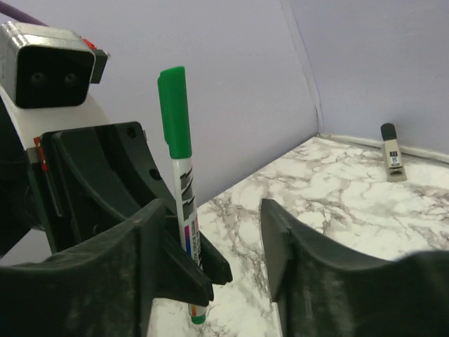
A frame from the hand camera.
Distance from the claw tips to the green cap at [172, 78] is estimated at 2.6 inches.
